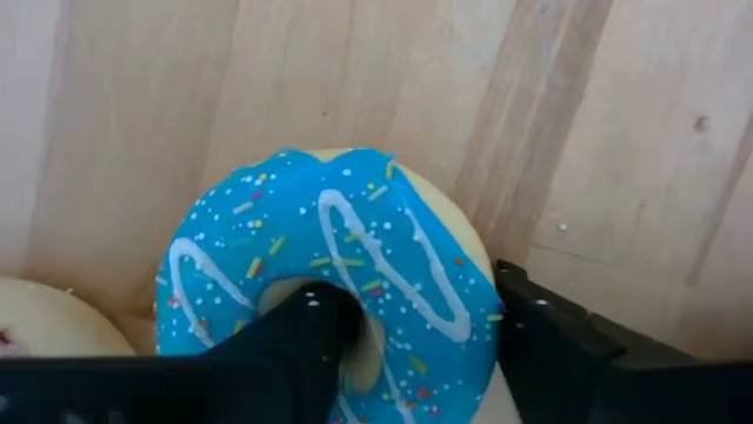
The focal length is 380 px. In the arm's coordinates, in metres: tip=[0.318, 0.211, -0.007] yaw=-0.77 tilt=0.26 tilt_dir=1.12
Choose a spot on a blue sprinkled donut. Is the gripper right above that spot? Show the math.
Blue sprinkled donut: at (341, 271)
Going straight down, the gripper lands at: (414, 277)
Gap right in the picture ≈ -0.016 m
Gap up in the picture ≈ 0.009 m
Picture right, in the arm's axes = (cos(yaw), sin(yaw)) = (cos(-0.77), sin(-0.77)) = (0.718, -0.696)
Picture up, in the arm's axes = (-sin(yaw), cos(yaw)) = (0.696, 0.718)
Move = gap right × picture right + gap up × picture up = -0.016 × (0.718, -0.696) + 0.009 × (0.696, 0.718) = (-0.005, 0.018) m
Goal = tip + move = (0.318, 0.211) + (-0.005, 0.018) = (0.313, 0.229) m
Length of the move = √((-0.005)² + 0.018²) = 0.019 m
Lined up (within 0.02 m)? 0.019 < 0.02, so yes
